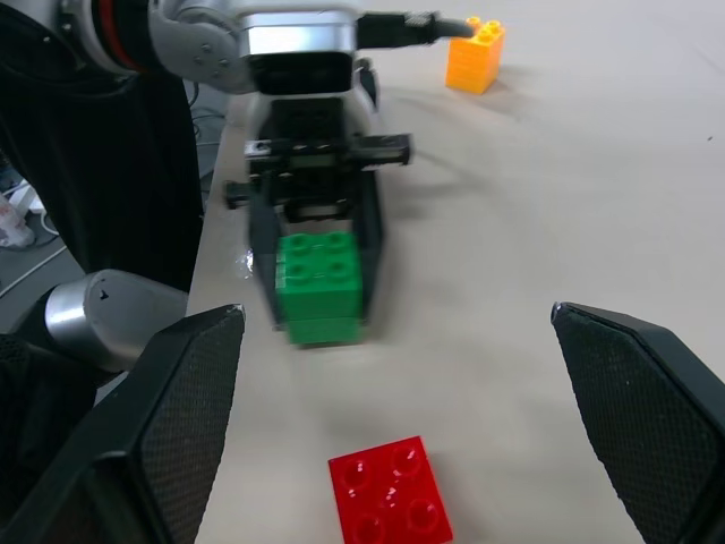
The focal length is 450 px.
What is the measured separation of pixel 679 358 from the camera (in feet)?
0.228

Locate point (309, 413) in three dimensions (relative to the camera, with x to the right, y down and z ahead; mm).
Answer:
(-19, 57, 180)

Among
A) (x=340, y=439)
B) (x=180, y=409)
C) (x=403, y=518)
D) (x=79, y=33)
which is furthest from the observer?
(x=79, y=33)

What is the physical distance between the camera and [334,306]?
0.180 meters

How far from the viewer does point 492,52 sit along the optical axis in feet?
1.038

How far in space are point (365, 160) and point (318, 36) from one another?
0.180ft

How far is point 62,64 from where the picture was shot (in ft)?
0.903

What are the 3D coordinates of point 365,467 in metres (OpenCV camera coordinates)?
(0.003, 0.059, 0.133)

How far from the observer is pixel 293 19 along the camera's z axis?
6.95 inches

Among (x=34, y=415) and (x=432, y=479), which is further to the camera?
(x=34, y=415)

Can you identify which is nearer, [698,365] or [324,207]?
[698,365]

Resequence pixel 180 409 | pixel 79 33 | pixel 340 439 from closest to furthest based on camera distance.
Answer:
pixel 180 409 < pixel 340 439 < pixel 79 33

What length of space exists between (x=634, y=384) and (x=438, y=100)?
291 mm

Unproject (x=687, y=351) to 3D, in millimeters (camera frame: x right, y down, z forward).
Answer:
(53, 13, 71)

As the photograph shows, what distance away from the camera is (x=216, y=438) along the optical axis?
82mm

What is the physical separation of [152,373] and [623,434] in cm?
7.8

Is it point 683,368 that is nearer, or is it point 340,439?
point 683,368

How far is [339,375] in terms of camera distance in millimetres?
190

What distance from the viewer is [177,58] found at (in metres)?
0.251

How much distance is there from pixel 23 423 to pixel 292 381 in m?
0.217

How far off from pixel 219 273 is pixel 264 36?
113 millimetres

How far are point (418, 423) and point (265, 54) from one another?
157 millimetres

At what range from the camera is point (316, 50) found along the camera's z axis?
0.583 ft
